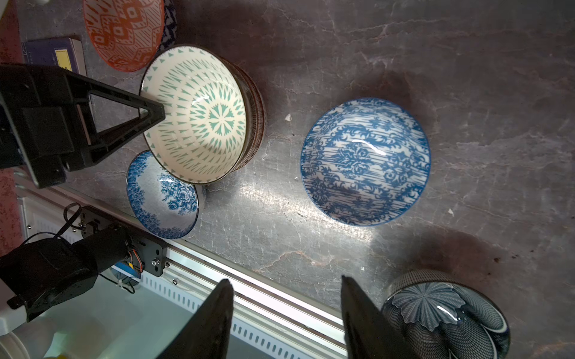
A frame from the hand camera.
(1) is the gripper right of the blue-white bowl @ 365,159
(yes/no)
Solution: no
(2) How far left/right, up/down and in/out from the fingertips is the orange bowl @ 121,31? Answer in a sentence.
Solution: Travel 0.221 meters left, 0.130 meters up and 0.258 meters forward.
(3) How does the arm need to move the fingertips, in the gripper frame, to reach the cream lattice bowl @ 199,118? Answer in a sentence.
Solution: The fingertips need to go 0.100 meters left, 0.040 meters up and 0.174 meters forward.
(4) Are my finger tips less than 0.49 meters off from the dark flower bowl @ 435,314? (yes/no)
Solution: yes
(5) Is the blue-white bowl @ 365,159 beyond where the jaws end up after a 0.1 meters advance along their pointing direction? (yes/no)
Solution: yes
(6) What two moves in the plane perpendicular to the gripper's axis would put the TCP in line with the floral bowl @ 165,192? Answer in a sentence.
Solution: In the gripper's own frame, pointing the fingers straight at the floral bowl @ 165,192 calls for a shift of 0.190 meters left and 0.077 meters down.
